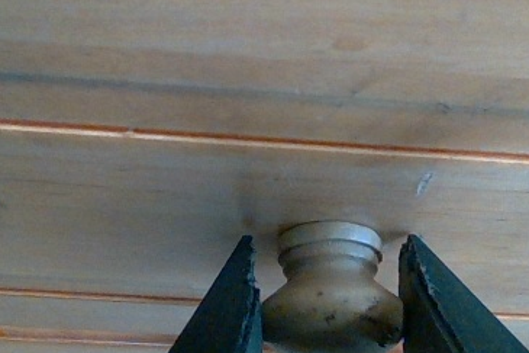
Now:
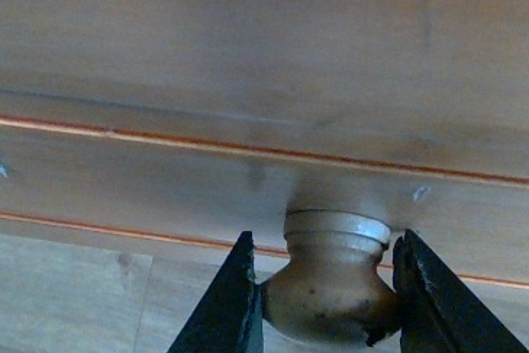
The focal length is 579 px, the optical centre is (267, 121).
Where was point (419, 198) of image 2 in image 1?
moved
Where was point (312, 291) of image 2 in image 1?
moved
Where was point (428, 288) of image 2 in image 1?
on the gripper
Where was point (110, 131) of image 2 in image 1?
moved
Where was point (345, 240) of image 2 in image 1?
moved
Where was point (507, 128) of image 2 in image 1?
moved
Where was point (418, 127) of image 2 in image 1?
moved
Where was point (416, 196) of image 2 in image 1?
moved
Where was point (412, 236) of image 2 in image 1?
on the gripper
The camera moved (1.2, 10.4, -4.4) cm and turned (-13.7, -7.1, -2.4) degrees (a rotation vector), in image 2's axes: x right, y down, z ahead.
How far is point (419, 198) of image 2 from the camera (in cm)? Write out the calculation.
Same point in image 1: it moved, so can't triangulate
Depth by eye ~ 8.7 cm
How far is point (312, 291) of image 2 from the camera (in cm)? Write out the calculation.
Same point in image 1: it moved, so can't triangulate
Depth by eye ~ 8.6 cm
